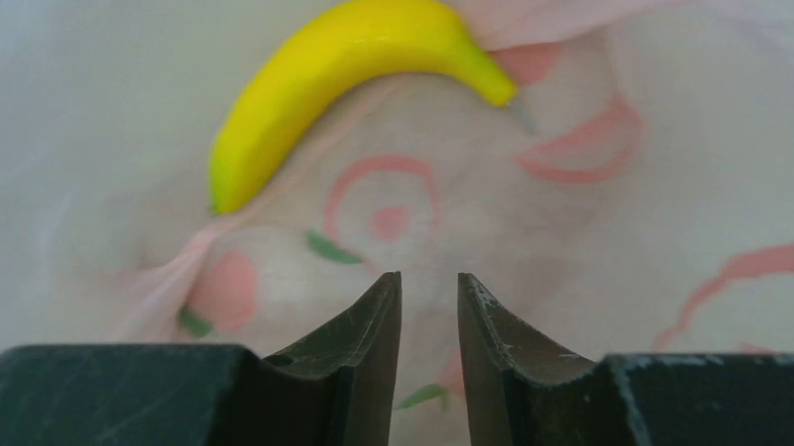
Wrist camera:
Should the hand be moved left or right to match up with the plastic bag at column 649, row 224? right
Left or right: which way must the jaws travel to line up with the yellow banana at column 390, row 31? left
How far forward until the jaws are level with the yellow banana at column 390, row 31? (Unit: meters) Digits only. 0.100
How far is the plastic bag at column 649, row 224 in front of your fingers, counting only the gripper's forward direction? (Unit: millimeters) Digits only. 40
